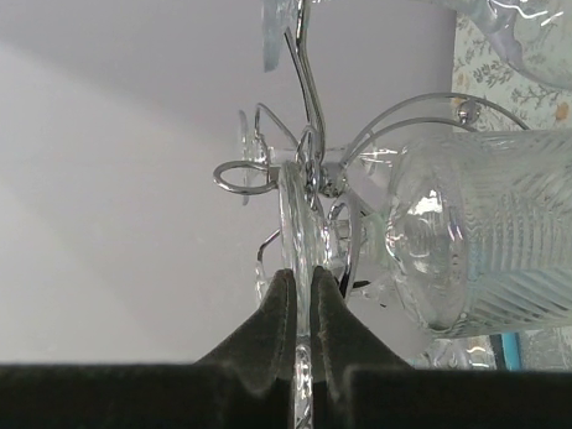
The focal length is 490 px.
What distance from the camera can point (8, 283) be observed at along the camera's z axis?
0.787 metres

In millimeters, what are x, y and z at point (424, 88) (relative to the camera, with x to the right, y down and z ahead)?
(230, -210, 797)

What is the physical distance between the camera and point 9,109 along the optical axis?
2.398ft

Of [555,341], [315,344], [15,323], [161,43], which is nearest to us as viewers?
[315,344]

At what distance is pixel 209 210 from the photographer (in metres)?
0.801

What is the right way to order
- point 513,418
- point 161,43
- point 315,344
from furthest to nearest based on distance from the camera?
point 161,43 → point 315,344 → point 513,418

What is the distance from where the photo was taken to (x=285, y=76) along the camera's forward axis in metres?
0.767

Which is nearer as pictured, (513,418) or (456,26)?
(513,418)

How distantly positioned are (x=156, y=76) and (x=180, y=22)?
0.086 m

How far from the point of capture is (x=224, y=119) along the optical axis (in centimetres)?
77.1

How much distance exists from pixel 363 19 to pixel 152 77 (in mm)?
339

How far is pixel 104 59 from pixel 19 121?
15.6 centimetres

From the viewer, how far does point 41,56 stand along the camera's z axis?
720mm

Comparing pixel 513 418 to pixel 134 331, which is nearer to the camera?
pixel 513 418

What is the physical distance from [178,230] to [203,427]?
78.8 centimetres

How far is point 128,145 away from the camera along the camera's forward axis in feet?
2.503

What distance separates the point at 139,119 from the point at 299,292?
695 millimetres

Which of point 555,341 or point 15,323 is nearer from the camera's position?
point 555,341

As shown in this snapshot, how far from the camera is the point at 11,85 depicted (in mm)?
724

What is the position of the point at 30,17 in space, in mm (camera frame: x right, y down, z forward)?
(-364, -281, 707)

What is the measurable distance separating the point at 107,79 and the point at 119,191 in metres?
0.169

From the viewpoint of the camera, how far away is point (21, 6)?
27.67 inches

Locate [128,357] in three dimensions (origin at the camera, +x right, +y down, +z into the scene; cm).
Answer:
(-26.8, 24.5, 84.0)
